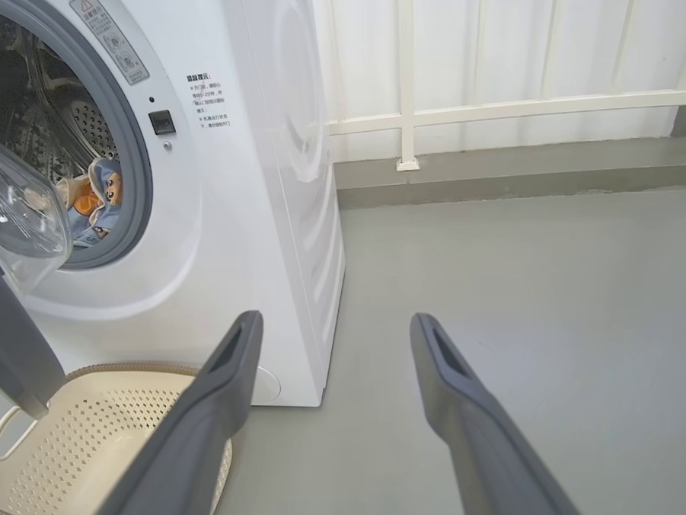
What's the z-distance of the cream basket at pixel [90, 446] from the camera?
(A) 157.3 centimeters
(B) 91.3 centimeters
(C) 53.0 centimeters
-> (C)
Point [378, 395] or point [519, 149], farther from camera?
(A) point [519, 149]
(B) point [378, 395]
-> (A)
Are the camera and point [216, 282] separated by more than 32 centimeters?
(A) Yes
(B) No
-> (A)
Distance from camera: which is greater, point [185, 283] or point [121, 341]?
(A) point [121, 341]
(B) point [185, 283]
-> (A)
So how far away from us is point [679, 452] in this picture?
(A) 83.3 centimeters
(B) 43.4 centimeters
-> (B)
